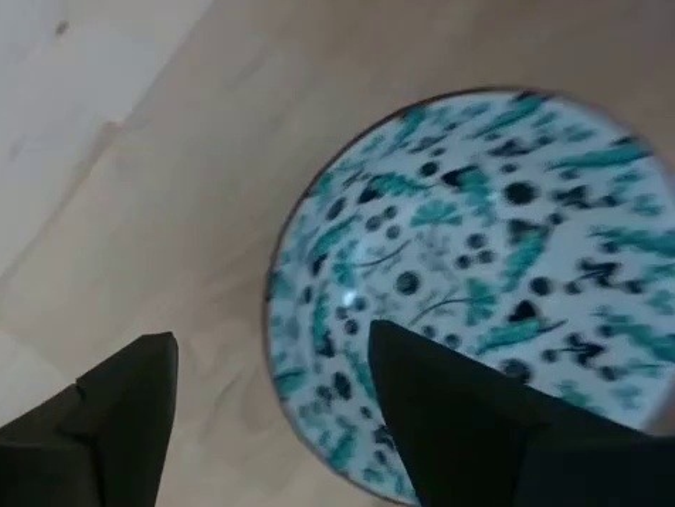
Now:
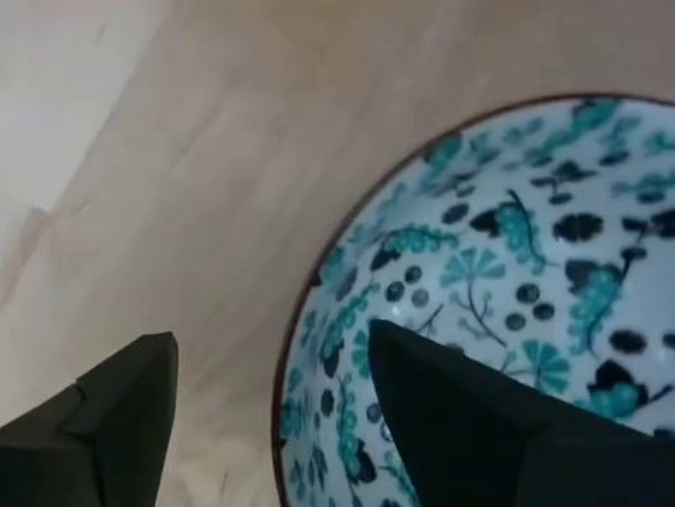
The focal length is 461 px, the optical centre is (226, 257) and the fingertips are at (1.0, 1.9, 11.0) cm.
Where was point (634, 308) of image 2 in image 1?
[551, 262]
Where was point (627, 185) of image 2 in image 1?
[552, 164]
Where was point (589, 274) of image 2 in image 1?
[523, 231]
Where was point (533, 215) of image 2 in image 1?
[488, 179]
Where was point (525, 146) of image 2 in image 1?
[478, 123]
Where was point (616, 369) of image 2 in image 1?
[529, 307]
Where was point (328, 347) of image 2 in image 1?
[315, 253]
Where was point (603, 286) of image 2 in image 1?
[533, 242]
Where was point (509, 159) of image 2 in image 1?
[467, 131]
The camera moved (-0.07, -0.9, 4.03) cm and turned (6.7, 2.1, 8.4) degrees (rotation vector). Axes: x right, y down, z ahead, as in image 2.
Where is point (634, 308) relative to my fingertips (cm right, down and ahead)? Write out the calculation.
Same point in image 1: (551, 262)
Lens distortion: small
Without the rotation = (551, 262) rotated by (-6.7, -2.1, -8.4) degrees = (528, 270)
Parallax in x = 528 − 634 = -106 px
Pixels from centre = 528 − 226 = 302 px
Depth = (focal length × move right − pixels from centre × move ahead) / parallax = (461 × (-0.07) − 302 × 4.03) / (-106) = (-32.27 − 1217.06) / (-106) = -1249.33 / (-106) = 11.8 cm
Right of the camera ≈ 10.6 cm
Down from the camera ≈ 1.3 cm
Offset = (right, down, depth) − fingertips = (10.6, 1.3, 11.8) − (1.0, 1.9, 11.0) = (9.6, -0.6, 0.8) cm
Is that point where the fingertips would close? no
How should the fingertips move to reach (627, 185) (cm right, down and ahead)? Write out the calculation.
Same point in image 1: (552, 164)
Lens distortion: small
Without the rotation = (552, 164) rotated by (-6.7, -2.1, -8.4) degrees = (508, 177)
Parallax in x = 508 − 627 = -119 px
Pixels from centre = 508 − 226 = 282 px
Depth = (focal length × move right − pixels from centre × move ahead) / parallax = (461 × (-0.07) − 282 × 4.03) / (-119) = (-32.27 − 1136.46) / (-119) = -1168.73 / (-119) = 9.8 cm
Right of the camera ≈ 8.7 cm
Down from the camera ≈ -1.6 cm
Offset = (right, down, depth) − fingertips = (8.7, -1.6, 9.8) − (1.0, 1.9, 11.0) = (7.7, -3.5, -1.2) cm
Is that point where the fingertips would close? no
